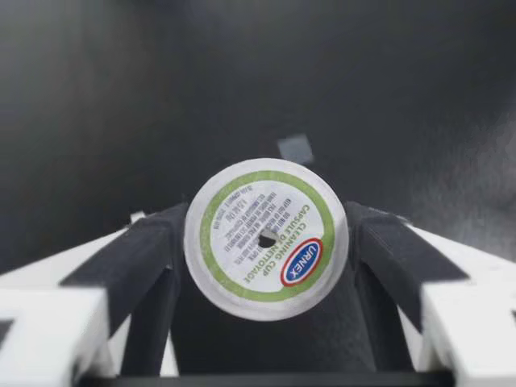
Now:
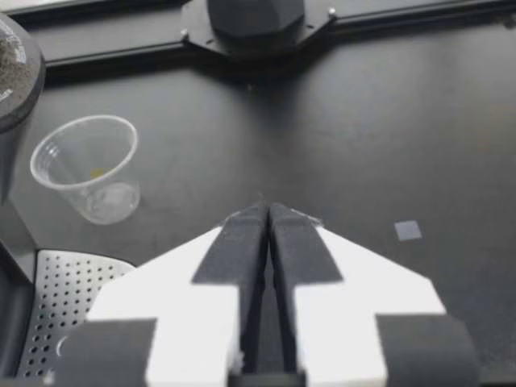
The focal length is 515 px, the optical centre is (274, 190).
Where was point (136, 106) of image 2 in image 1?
out of view
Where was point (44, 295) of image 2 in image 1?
out of view
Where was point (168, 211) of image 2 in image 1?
out of view
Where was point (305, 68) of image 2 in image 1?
out of view
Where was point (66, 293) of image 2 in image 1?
out of view
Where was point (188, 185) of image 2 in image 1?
out of view
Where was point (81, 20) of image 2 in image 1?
out of view
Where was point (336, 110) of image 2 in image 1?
out of view
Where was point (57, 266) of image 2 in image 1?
out of view
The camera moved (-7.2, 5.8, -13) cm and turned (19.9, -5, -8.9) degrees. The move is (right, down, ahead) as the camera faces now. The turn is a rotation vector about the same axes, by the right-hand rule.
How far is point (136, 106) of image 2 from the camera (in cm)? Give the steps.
Match in image 1: out of view, so can't triangulate
Estimated depth ≈ 58.1 cm
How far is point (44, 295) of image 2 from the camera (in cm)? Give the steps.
Match in image 1: out of view, so can't triangulate
Estimated depth ≈ 39.3 cm
